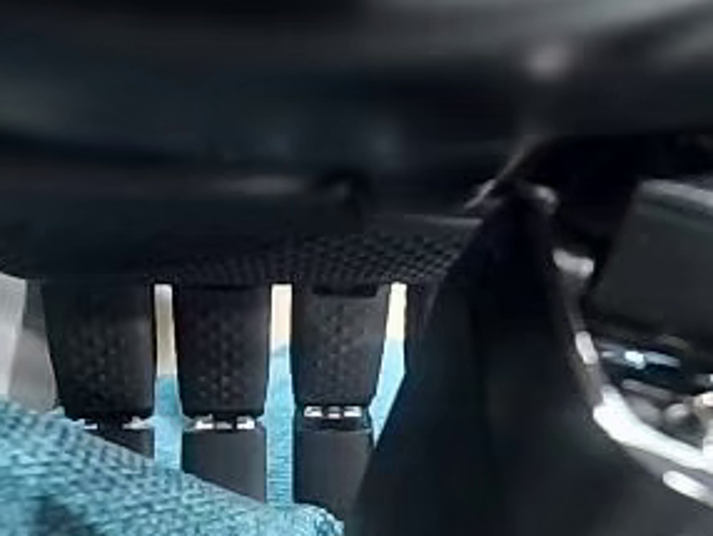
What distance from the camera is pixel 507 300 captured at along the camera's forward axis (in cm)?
6.5

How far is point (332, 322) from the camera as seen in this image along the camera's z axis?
0.127m

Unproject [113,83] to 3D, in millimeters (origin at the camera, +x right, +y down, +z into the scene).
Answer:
(-18, -13, 56)

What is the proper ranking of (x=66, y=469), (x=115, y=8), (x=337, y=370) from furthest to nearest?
1. (x=337, y=370)
2. (x=66, y=469)
3. (x=115, y=8)

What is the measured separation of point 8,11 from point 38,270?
42 millimetres

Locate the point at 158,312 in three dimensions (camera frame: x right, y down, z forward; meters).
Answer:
(-0.035, 0.008, 0.131)

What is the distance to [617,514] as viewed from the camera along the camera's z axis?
54 millimetres

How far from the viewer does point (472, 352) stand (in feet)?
0.214

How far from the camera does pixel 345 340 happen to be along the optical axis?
0.130 m

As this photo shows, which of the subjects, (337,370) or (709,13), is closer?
(709,13)

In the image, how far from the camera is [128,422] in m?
0.132

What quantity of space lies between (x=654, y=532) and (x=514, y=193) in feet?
0.104

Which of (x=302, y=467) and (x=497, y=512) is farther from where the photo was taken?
(x=302, y=467)

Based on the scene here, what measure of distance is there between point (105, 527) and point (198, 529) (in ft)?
0.035

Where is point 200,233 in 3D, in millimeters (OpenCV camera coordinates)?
(-16, -3, 78)

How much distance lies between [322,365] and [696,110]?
3.34 inches

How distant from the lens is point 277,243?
0.267 feet

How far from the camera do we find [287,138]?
62mm

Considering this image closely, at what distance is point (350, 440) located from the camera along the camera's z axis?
13.8 cm

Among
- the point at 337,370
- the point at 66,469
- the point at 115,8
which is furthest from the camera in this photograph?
the point at 337,370
